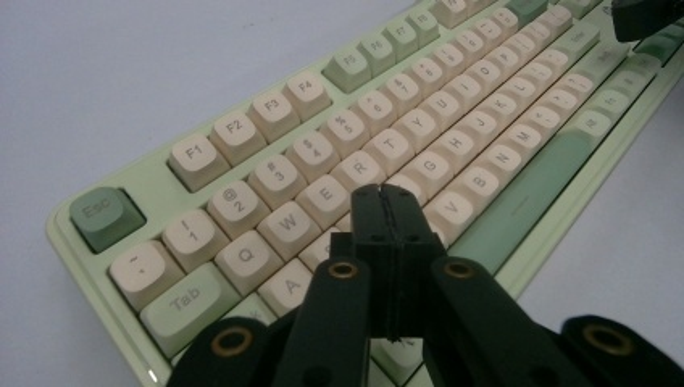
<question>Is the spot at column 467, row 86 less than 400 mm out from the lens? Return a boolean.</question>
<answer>true</answer>
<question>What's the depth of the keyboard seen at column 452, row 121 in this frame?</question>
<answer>168 mm</answer>
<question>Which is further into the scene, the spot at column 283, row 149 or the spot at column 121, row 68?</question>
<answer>the spot at column 121, row 68</answer>
